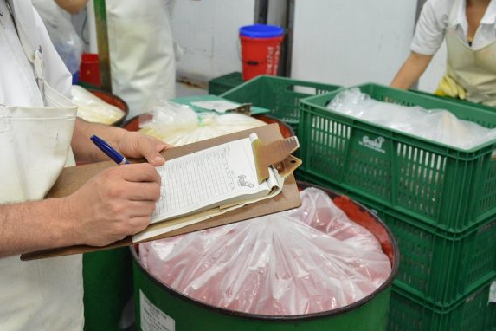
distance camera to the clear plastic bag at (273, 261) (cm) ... 142
